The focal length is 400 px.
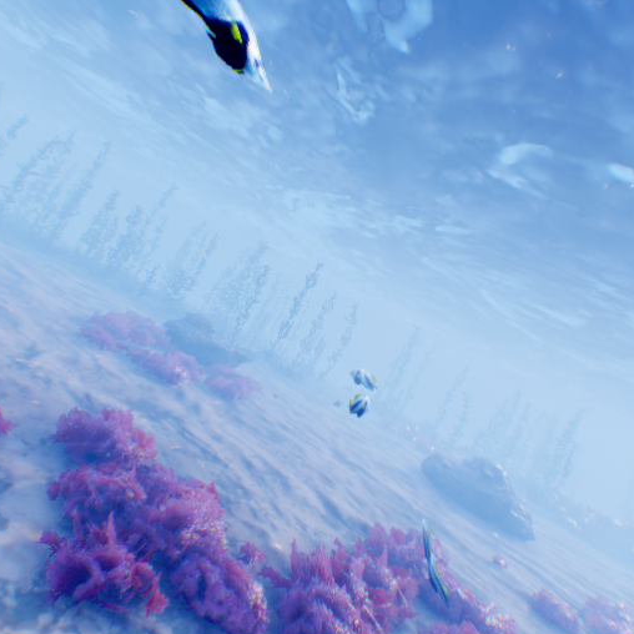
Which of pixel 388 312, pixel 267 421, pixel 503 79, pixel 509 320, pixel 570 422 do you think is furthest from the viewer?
pixel 388 312

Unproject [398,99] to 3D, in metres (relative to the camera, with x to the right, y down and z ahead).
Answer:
(3.09, -8.20, 14.38)

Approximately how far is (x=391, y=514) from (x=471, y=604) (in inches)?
148

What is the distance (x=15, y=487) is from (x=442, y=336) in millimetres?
62697

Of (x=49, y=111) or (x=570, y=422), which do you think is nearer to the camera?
(x=570, y=422)

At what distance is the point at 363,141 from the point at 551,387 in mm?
53650

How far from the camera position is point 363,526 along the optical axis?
994cm

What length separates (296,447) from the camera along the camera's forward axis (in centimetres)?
1330

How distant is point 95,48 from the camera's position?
23897 millimetres

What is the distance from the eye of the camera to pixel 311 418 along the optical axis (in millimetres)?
18859

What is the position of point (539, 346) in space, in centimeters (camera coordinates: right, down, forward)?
(2174, 275, 3867)

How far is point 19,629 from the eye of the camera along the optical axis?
12.4ft

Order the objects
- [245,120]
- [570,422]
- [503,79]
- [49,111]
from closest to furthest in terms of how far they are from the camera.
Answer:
[503,79] → [245,120] → [570,422] → [49,111]

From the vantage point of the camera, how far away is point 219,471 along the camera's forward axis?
345 inches

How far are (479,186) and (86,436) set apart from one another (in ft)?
56.0

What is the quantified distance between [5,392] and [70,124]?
57.7 meters

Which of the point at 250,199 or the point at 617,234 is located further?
the point at 250,199

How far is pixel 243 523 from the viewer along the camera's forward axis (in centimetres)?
730

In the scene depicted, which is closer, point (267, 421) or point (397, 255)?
point (267, 421)

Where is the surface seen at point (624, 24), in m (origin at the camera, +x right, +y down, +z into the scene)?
(6.82, -6.49, 8.24)

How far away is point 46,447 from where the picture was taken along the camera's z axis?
6.47m

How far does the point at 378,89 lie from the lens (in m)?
14.4

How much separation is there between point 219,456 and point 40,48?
35.5 metres
